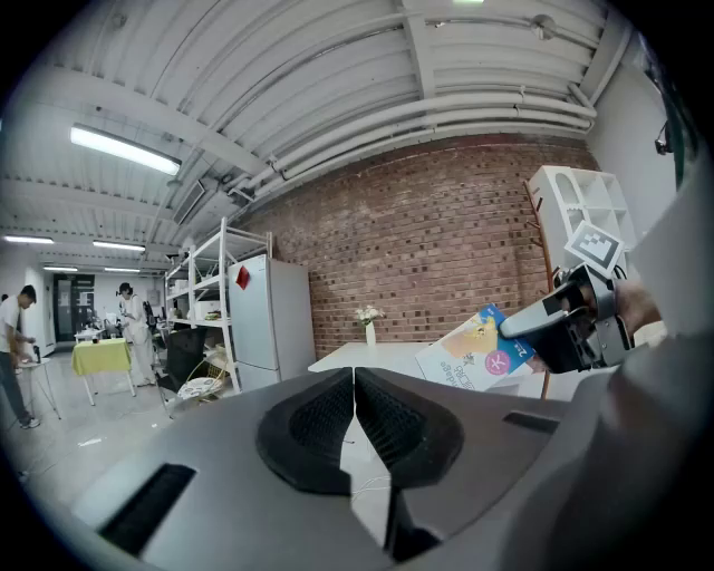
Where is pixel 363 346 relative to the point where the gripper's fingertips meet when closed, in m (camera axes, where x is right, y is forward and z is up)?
(0.064, 1.297, -0.464)

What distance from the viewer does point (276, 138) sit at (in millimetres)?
1468

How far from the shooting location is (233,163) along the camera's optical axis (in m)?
1.415

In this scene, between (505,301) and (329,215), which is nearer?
(505,301)

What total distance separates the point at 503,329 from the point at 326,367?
40.97 inches

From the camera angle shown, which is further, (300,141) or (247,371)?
(300,141)

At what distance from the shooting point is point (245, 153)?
4.879 feet

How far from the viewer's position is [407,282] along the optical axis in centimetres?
137.9

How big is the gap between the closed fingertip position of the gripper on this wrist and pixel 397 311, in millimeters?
1350

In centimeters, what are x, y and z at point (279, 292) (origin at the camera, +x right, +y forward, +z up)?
(-59.3, 127.0, -5.1)

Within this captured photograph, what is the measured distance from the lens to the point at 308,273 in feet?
5.760

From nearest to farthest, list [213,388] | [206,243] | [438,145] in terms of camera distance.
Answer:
[213,388], [438,145], [206,243]

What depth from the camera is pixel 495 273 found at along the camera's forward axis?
1120 millimetres

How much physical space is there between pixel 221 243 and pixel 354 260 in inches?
50.45

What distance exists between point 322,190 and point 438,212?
1.249m

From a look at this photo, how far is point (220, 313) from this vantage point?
1670 mm

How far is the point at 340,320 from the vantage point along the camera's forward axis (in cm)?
160.0

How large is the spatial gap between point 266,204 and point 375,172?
1587 mm

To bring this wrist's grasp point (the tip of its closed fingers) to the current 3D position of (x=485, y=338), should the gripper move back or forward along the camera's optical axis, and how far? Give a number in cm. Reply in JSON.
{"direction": "forward", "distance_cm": 6.5}

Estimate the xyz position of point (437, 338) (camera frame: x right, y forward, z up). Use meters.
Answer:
(0.681, 1.274, -0.429)

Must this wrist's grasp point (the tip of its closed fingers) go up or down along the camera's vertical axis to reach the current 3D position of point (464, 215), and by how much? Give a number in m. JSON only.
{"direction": "up", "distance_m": 0.645}

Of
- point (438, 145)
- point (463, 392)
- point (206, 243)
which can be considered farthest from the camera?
point (206, 243)

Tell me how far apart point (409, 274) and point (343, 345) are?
35.51 inches

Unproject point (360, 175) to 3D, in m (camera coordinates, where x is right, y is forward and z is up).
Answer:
(0.064, 1.569, 1.147)

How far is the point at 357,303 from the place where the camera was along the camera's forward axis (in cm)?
154.0

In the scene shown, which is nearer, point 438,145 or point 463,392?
point 463,392

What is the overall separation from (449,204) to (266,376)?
2.063 meters
